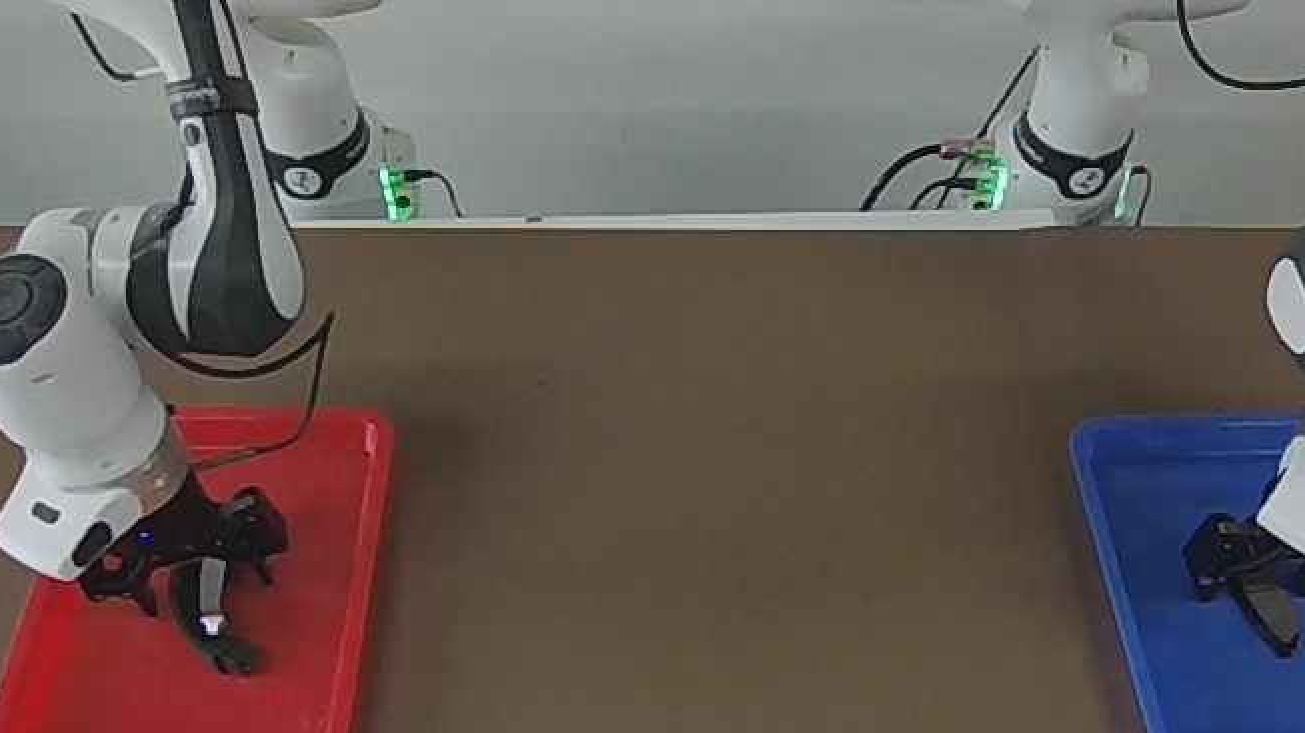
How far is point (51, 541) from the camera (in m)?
0.784
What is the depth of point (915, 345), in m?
1.164
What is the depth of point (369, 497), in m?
1.031
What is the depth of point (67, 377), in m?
0.715
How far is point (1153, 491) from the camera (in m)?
1.067
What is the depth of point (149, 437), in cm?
79.1
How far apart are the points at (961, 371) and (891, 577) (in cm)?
23.7
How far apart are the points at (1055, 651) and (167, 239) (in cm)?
71.3
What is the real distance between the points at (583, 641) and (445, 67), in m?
1.148
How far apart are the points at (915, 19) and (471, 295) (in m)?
0.924
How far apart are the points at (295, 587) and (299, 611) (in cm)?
2.3
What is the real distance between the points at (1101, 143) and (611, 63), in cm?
81.6
